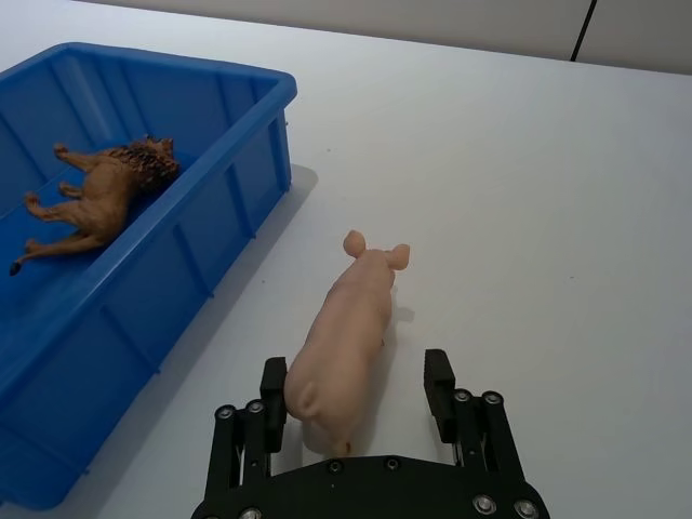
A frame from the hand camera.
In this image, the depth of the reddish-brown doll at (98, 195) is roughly 24.8 cm.
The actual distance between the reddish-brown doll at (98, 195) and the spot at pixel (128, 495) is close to 16.6 cm.
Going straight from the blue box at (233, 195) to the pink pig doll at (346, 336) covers 10.7 cm.
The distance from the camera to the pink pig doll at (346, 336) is 15.7 cm.
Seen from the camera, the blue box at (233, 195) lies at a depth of 22.2 cm.
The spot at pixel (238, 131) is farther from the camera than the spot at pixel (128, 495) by 4.3 cm.
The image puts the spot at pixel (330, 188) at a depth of 29.1 cm.
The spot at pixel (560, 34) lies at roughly 40.7 cm from the camera.
